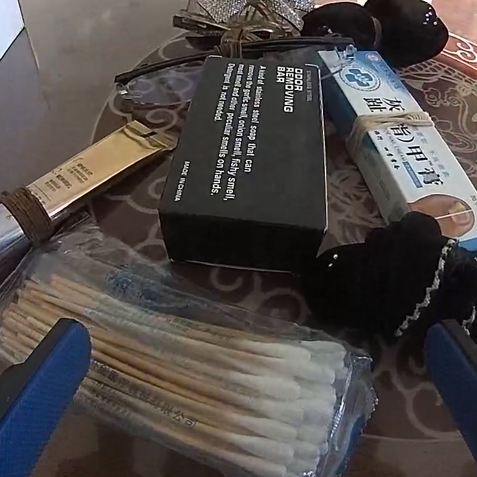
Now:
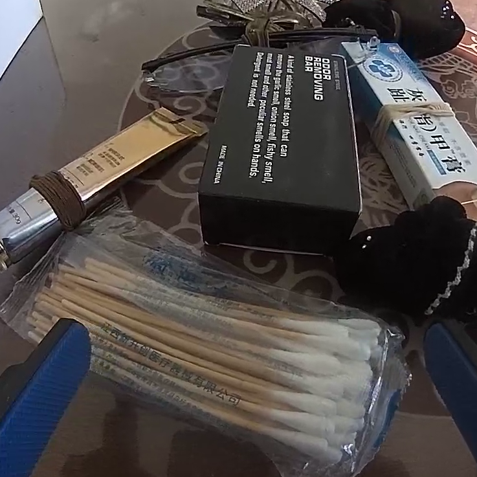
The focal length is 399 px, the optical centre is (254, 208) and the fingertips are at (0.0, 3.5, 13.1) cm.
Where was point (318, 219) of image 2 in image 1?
[285, 236]
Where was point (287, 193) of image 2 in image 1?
[249, 211]
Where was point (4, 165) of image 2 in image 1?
out of view
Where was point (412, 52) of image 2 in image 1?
[392, 59]
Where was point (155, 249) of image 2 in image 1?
[118, 267]
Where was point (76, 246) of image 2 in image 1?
[42, 263]
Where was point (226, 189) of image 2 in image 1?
[187, 207]
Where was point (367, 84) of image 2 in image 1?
[343, 94]
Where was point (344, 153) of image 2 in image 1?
[311, 168]
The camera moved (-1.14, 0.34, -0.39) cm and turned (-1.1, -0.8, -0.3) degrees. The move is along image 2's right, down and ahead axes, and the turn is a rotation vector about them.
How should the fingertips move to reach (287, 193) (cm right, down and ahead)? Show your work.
In image 1: (249, 211)
Lens distortion: small
Without the rotation = (249, 211) rotated by (1.1, 0.8, 0.3) degrees = (255, 203)
Disparity in x = 255 - 287 = -32 px
Pixels from centre = 255 - 254 = 1 px
Depth = (focal length * move right - pixels from centre * move ahead) / disparity = (399 * (-1.14) - 1 * (-0.39)) / (-32) = (-454.86 - (-0.39)) / (-32) = -454.47 / (-32) = 14.2 cm
Right of the camera = (x - centre x) * depth / focal length = (287 - 254) * 14.2 / 399 = 1.2 cm
Down from the camera = (y - centre y) * depth / focal length = (193 - 208) * 14.2 / 399 = -0.5 cm
Offset = (right, down, depth) - fingertips = (1.2, -0.5, 14.2) - (0.0, 3.5, 13.1) = (1.2, -4.0, 1.1) cm
Would the fingertips close on that exact spot? no
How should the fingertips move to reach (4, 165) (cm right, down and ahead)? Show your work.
In image 1: out of view, so can't triangulate
Depth ≈ 18.7 cm
Right of the camera ≈ -13.7 cm
Down from the camera ≈ -2.3 cm
Offset = (right, down, depth) - fingertips = (-13.7, -2.3, 18.7) - (0.0, 3.5, 13.1) = (-13.7, -5.8, 5.6) cm
Would the fingertips close on that exact spot? no
